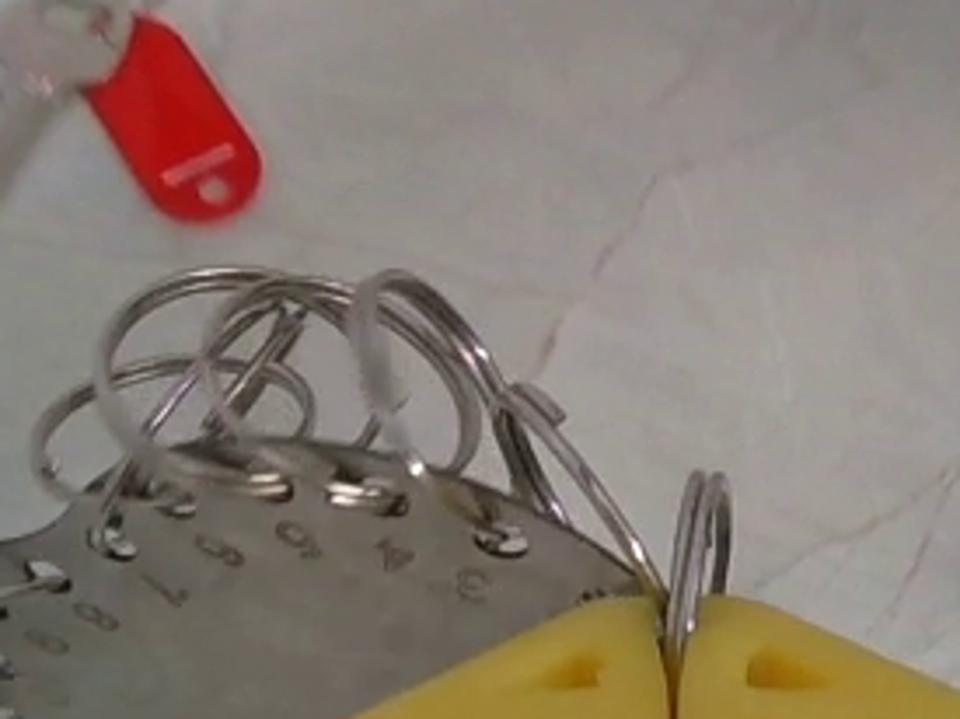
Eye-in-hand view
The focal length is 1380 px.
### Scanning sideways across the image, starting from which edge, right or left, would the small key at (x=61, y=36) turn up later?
right

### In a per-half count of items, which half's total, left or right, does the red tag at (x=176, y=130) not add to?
right

